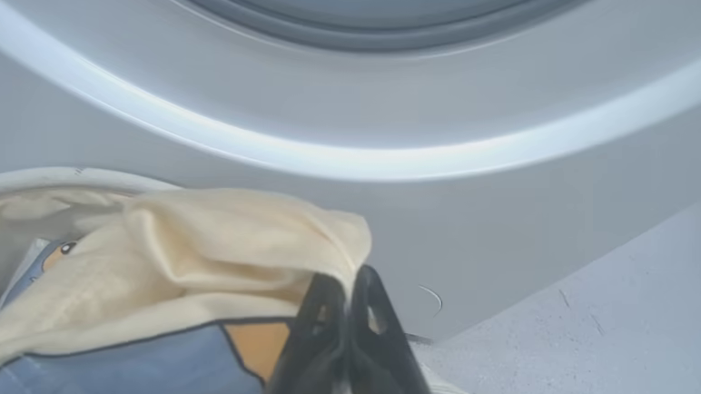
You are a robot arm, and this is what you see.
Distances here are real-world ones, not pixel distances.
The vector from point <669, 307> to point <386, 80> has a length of 30.6 inches.
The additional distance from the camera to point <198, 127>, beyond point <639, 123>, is 1.8 inches.
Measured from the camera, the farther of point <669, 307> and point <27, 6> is point <669, 307>.
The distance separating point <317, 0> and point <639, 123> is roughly 7.1 inches.
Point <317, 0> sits 9.2 inches from the camera.
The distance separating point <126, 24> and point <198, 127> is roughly 2.7 inches.
